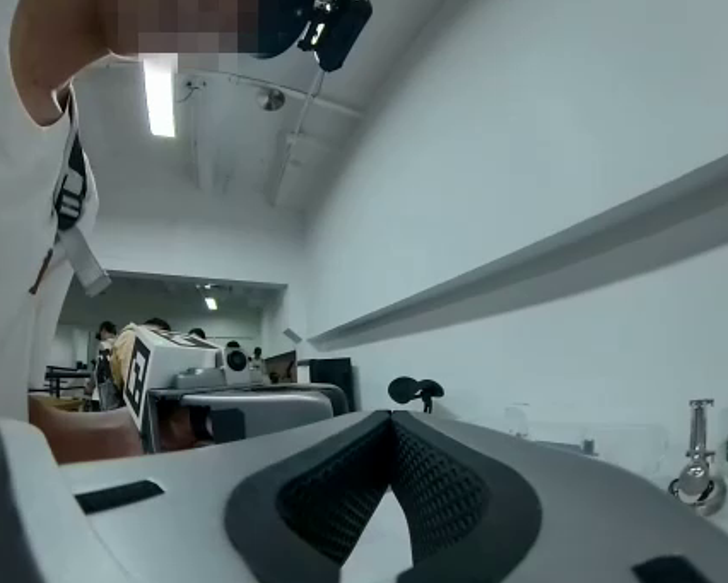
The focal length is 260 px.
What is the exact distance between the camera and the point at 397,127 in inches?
52.94

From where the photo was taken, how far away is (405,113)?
127.0 cm

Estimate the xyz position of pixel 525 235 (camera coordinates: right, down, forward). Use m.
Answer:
(0.467, -0.167, 0.657)

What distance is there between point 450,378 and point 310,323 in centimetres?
183.2

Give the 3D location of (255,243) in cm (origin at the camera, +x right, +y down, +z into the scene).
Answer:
(-125.4, -54.7, 288.6)

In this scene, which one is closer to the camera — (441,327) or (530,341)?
(530,341)

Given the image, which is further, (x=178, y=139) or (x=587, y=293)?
(x=178, y=139)

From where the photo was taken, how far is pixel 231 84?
5.198 ft

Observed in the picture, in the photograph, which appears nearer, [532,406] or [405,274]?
[532,406]

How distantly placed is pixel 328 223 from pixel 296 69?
124.5 centimetres

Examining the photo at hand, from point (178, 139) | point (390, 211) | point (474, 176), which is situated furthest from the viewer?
point (178, 139)

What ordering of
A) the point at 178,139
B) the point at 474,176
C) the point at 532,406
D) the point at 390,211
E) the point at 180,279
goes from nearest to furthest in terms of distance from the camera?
the point at 532,406
the point at 474,176
the point at 390,211
the point at 178,139
the point at 180,279

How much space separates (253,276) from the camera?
9.194 ft

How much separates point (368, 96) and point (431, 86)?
0.798 m

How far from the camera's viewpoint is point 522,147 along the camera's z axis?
659mm

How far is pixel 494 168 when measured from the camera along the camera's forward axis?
0.760m

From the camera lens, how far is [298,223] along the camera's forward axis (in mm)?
3168

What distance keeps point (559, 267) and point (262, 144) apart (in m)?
2.660

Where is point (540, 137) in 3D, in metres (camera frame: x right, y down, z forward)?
(0.517, -0.466, 0.598)

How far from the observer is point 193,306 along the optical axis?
438.9 centimetres

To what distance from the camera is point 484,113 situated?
0.787 m

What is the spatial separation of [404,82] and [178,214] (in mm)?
2669

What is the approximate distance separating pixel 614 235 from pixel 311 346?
2.726 metres
